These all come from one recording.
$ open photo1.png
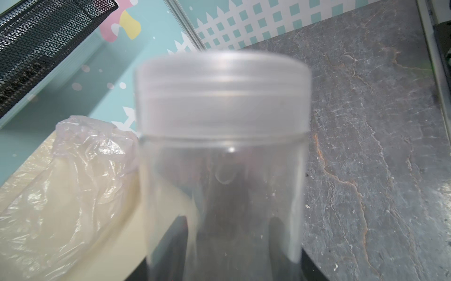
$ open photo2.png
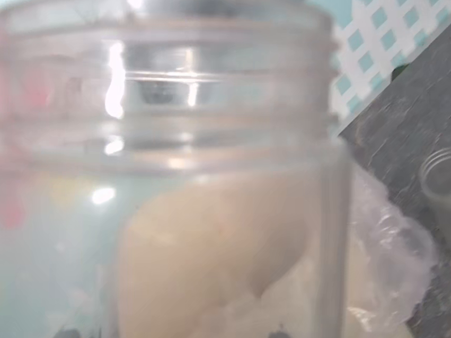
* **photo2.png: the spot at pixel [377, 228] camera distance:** 23.7 centimetres.
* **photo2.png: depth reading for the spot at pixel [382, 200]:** 24.4 centimetres.
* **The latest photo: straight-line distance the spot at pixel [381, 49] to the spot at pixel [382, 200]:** 59.4 centimetres.
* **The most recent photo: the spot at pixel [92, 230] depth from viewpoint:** 5.9 centimetres.
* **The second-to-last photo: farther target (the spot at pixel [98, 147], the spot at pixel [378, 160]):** The spot at pixel [378, 160].
